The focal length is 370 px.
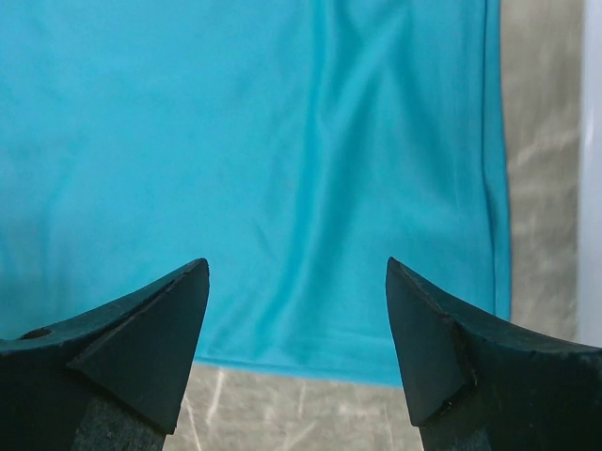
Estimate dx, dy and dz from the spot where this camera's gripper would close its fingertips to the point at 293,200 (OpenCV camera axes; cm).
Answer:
(-0.6, -3.6, 13.2)

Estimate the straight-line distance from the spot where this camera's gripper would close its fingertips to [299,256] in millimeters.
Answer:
136

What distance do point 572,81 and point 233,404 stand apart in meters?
0.35

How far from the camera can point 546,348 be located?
0.199 feet

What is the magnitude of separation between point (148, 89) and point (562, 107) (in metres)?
0.30

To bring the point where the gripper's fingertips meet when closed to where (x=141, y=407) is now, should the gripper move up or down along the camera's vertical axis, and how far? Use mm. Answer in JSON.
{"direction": "down", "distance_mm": 27}

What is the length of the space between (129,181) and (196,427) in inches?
9.29

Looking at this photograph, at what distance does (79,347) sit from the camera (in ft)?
0.22

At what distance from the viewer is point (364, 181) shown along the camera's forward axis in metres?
0.26

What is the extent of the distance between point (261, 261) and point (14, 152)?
11.20 inches

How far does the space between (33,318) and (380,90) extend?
1.352 ft

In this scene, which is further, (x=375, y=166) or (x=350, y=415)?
(x=350, y=415)

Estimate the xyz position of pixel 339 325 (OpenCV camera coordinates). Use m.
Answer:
(0.023, 0.078, 0.283)

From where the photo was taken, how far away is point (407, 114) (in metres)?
0.25

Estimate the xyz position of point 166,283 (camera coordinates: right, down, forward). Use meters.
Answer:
(-0.044, 0.019, 0.114)

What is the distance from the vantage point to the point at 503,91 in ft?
0.75

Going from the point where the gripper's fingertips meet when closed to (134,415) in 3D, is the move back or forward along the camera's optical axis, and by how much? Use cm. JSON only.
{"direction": "back", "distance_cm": 6.2}

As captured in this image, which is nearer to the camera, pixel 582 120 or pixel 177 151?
pixel 582 120

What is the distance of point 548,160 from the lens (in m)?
0.23

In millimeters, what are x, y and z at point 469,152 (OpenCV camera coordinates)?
(104, -46, 239)

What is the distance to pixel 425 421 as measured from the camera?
0.321 feet

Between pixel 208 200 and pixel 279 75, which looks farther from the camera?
pixel 208 200

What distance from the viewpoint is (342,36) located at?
0.832 feet

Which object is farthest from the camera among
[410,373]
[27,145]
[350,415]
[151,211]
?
[27,145]

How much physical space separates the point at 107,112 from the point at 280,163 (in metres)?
0.17

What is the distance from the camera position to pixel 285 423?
31.2cm

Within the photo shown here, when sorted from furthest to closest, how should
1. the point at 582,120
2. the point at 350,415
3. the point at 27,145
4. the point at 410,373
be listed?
the point at 27,145 → the point at 350,415 → the point at 582,120 → the point at 410,373
